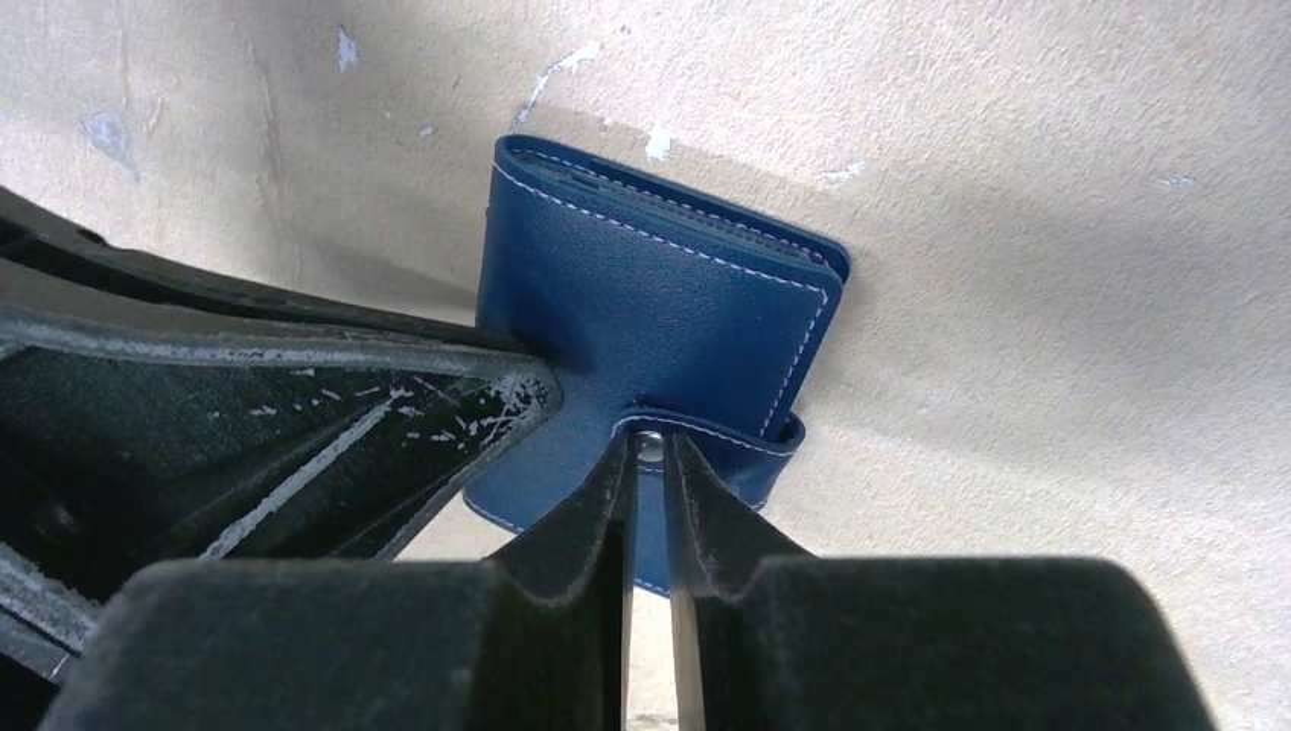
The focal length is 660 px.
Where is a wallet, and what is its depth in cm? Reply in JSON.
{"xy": [656, 288], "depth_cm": 13.4}
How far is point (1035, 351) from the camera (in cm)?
13.4
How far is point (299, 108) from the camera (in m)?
0.151
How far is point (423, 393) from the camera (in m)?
0.121
